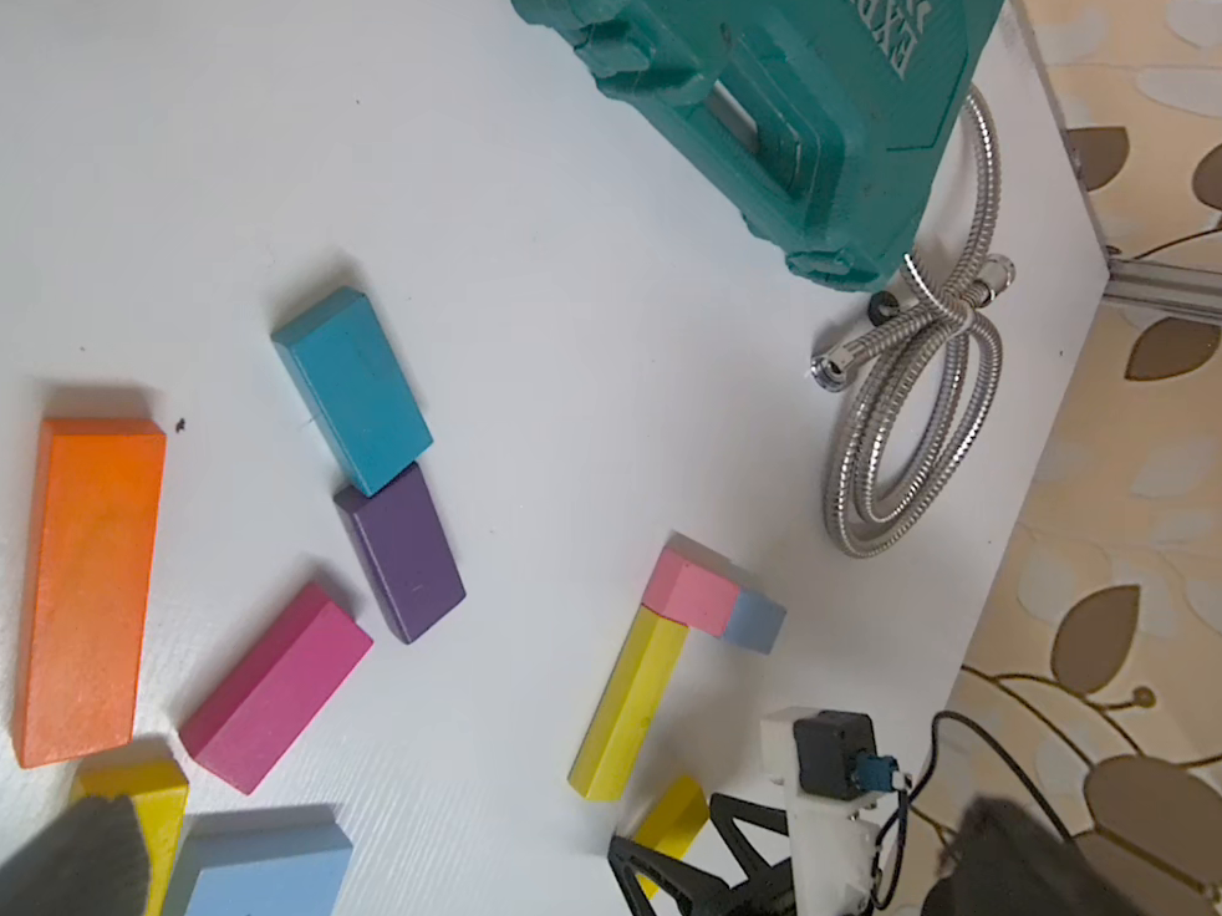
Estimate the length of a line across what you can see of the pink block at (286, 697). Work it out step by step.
Actual size ≈ 3.1 cm
Edge pixels: (243, 660), (312, 720)
Apparent size = √((312 − 243)² + (720 − 660)²) = 91 px
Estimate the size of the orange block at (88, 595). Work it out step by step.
Actual size ≈ 9.2 cm
Edge pixels: (74, 758), (105, 420)
Apparent size = √((105 − 74)² + (758 − 420)²) = 339 px
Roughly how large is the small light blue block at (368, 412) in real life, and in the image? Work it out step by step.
Actual size ≈ 6.2 cm
Edge pixels: (314, 306), (400, 473)
Apparent size = √((400 − 314)² + (473 − 306)²) = 188 px
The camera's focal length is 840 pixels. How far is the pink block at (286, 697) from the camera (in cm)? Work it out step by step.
Depth = focal length × actual size / apparent size = 840 × 3.1 / 91 = 28.6 cm
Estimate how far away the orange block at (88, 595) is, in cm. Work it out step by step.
Depth = focal length × actual size / apparent size = 840 × 9.2 / 339 = 22.8 cm
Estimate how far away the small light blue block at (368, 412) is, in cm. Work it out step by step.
Depth = focal length × actual size / apparent size = 840 × 6.2 / 188 = 27.7 cm
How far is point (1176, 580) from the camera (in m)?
0.740
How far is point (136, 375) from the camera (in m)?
0.235
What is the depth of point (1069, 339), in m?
0.752
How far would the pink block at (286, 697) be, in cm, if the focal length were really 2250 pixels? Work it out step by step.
Depth = focal length × actual size / apparent size = 2250 × 3.1 / 91 = 76.6 cm
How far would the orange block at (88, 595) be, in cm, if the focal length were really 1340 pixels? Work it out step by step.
Depth = focal length × actual size / apparent size = 1340 × 9.2 / 339 = 36.4 cm
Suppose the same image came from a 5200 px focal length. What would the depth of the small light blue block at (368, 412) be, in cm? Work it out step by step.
Depth = focal length × actual size / apparent size = 5200 × 6.2 / 188 = 171.5 cm
